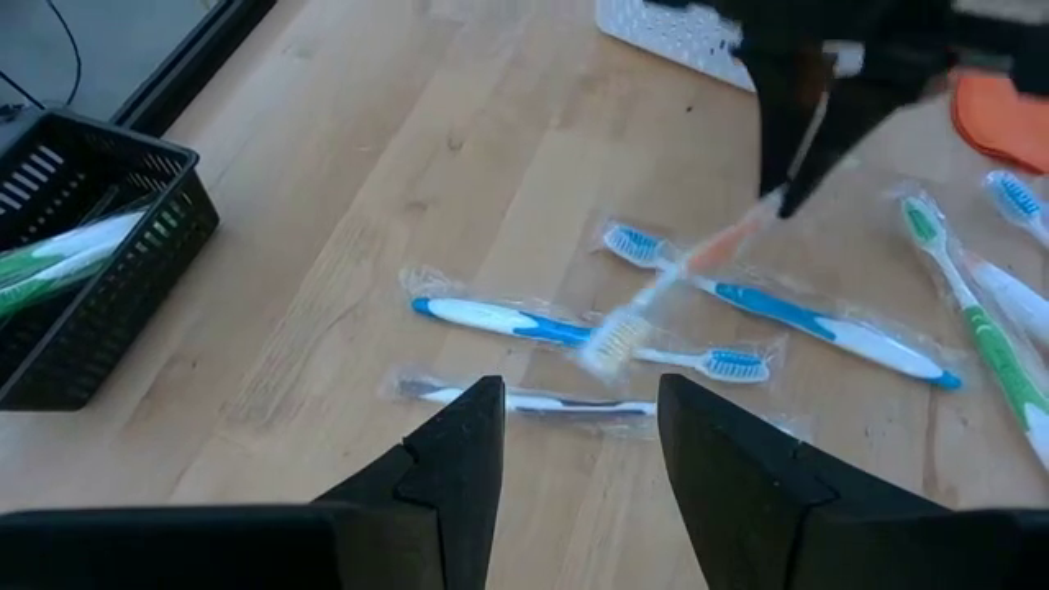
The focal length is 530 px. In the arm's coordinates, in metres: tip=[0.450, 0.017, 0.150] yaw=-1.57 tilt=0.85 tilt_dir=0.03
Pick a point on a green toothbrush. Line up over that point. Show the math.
Green toothbrush: pixel (980, 322)
Going straight down, the gripper lands at: (563, 500)
Gap right in the image ≈ 0.206 m
Gap up in the image ≈ 0.079 m
Image right, in the arm's axes = (cos(yaw), sin(yaw)) = (cos(-1.57), sin(-1.57)) = (0.001, -1.000)
Image up, in the arm's axes = (-sin(yaw), cos(yaw)) = (1.000, 0.001)
Move = gap right × image right + gap up × image up = 0.206 × (0.001, -1.000) + 0.079 × (1.000, 0.001) = (0.079, -0.206) m
New position = tip + move = (0.450, 0.017) + (0.079, -0.206) = (0.529, -0.189) m
Distance to move = √(0.079² + (-0.206)²) = 0.221 m
Lined up to begin with (within 0.02 m)? 0.221 ≥ 0.02, so no
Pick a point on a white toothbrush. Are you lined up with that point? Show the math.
White toothbrush: pixel (643, 248)
Going straight down, the gripper lands at: (563, 500)
Gap right in the image ≈ 0.047 m
Gap up in the image ≈ 0.130 m
Image right, in the arm's axes = (cos(yaw), sin(yaw)) = (cos(-1.57), sin(-1.57)) = (0.001, -1.000)
Image up, in the arm's axes = (-sin(yaw), cos(yaw)) = (1.000, 0.001)
Move = gap right × image right + gap up × image up = 0.047 × (0.001, -1.000) + 0.130 × (1.000, 0.001) = (0.130, -0.047) m
New position = tip + move = (0.450, 0.017) + (0.130, -0.047) = (0.580, -0.030) m
Distance to move = √(0.130² + (-0.047)²) = 0.138 m
Lined up (within 0.02 m)? 0.138 ≥ 0.02, so no
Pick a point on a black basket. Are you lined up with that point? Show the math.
Black basket: pixel (86, 169)
Going straight down, the gripper lands at: (563, 500)
Gap right in the image ≈ -0.286 m
Gap up in the image ≈ 0.186 m
Image right, in the arm's axes = (cos(yaw), sin(yaw)) = (cos(-1.57), sin(-1.57)) = (0.001, -1.000)
Image up, in the arm's axes = (-sin(yaw), cos(yaw)) = (1.000, 0.001)
Move = gap right × image right + gap up × image up = -0.286 × (0.001, -1.000) + 0.186 × (1.000, 0.001) = (0.186, 0.286) m
New position = tip + move = (0.450, 0.017) + (0.186, 0.286) = (0.636, 0.303) m
Distance to move = √(0.186² + 0.286²) = 0.341 m
Lined up (within 0.02 m)? 0.341 ≥ 0.02, so no
